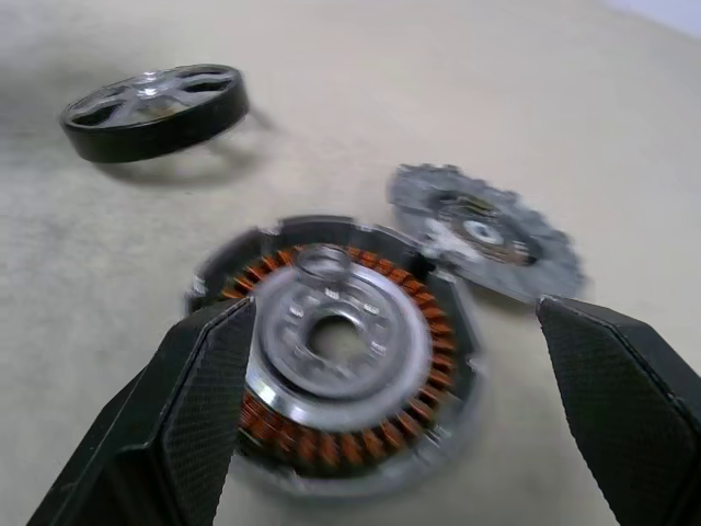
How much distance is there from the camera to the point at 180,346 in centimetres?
7.0

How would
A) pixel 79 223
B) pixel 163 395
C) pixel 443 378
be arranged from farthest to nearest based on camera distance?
1. pixel 79 223
2. pixel 443 378
3. pixel 163 395

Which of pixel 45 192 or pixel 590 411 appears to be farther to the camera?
pixel 45 192

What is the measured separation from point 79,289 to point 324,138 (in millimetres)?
141

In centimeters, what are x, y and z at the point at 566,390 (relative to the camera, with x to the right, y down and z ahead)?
(4.5, 2.6, 8.9)

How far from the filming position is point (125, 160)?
171 mm

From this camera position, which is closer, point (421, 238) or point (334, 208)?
point (421, 238)

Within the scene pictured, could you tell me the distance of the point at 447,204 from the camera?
192mm

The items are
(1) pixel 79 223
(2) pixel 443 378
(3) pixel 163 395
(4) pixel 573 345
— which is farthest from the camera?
(1) pixel 79 223

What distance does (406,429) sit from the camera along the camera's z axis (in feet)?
0.38

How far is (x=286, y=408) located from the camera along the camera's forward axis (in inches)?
4.45

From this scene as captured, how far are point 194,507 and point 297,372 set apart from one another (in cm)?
5.7

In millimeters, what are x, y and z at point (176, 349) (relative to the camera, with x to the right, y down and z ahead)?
(-27, 13, 69)

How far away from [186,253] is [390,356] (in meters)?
0.09

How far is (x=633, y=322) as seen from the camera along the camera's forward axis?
76 millimetres

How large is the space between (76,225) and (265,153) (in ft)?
0.30

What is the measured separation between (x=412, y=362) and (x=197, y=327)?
0.07 meters

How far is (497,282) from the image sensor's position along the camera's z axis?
15.1 cm

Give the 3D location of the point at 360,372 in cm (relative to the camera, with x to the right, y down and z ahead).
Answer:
(0.4, 3.0, 12.2)

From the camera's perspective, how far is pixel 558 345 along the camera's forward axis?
93 mm

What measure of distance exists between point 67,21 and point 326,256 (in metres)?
0.27

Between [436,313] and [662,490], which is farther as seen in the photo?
[436,313]

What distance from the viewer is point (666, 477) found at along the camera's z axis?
0.06m
